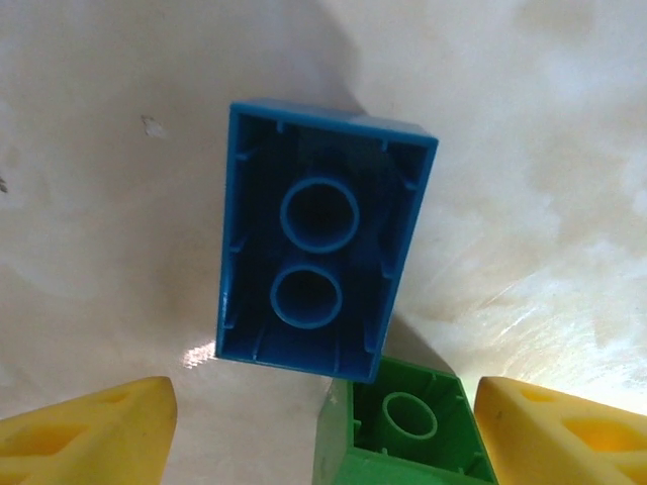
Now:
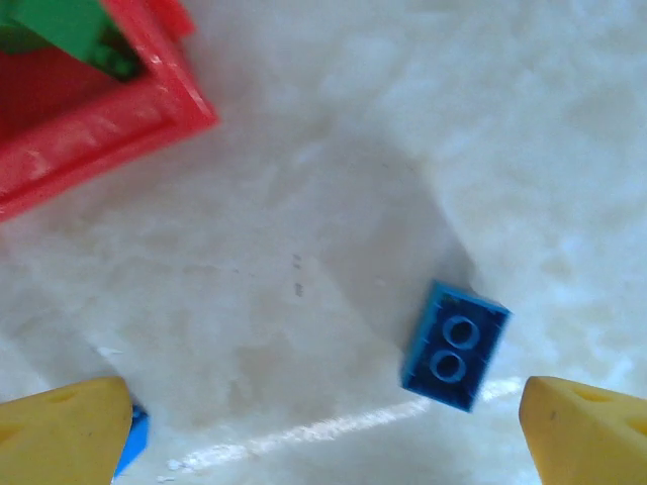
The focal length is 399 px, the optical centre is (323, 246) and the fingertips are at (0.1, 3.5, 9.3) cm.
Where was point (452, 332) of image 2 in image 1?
[295, 216]
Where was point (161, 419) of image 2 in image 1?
out of view
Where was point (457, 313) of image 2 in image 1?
[305, 172]
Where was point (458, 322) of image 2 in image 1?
[305, 189]
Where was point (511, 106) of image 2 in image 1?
out of view
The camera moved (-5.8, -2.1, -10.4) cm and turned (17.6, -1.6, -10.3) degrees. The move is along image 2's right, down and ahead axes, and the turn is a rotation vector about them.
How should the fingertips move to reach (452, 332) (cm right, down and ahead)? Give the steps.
Same point in image 1: (295, 216)
Lens distortion: small
Without the rotation = (295, 216) rotated by (-17.6, 1.6, 10.3) degrees = (300, 336)
Parallax in x = 300 - 452 = -152 px
Pixels from centre = 300 - 323 = -23 px
Depth = (focal length * move right - pixels from centre * move ahead) / parallax = (399 * (-5.8) - (-23) * (-10.4)) / (-152) = (-2314.2 - 239.2) / (-152) = -2553.4 / (-152) = 16.8 cm
Right of the camera = (x - centre x) * depth / focal length = (452 - 323) * 16.8 / 399 = 5.4 cm
Down from the camera = (y - centre y) * depth / focal length = (332 - 246) * 16.8 / 399 = 3.6 cm
From the fingertips = (right, down, depth) - fingertips = (5.4, 3.6, 16.8) - (0.1, 3.5, 9.3) = (5.3, 0.1, 7.5) cm
Is that point where the fingertips would close? no
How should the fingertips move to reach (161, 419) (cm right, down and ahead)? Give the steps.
Same point in image 1: out of view, so can't triangulate
Depth by eye ≈ 21.4 cm
Right of the camera ≈ -8.8 cm
Down from the camera ≈ 9.4 cm
From the fingertips = (right, down, depth) - fingertips = (-8.8, 9.4, 21.4) - (0.1, 3.5, 9.3) = (-8.9, 5.9, 12.1) cm
Is that point where the fingertips would close? no
